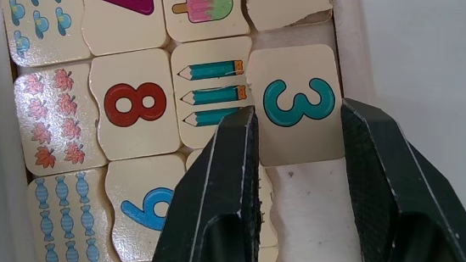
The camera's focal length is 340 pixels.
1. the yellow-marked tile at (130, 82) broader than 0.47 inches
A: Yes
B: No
A
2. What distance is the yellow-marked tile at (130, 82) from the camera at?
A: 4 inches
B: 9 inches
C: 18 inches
A
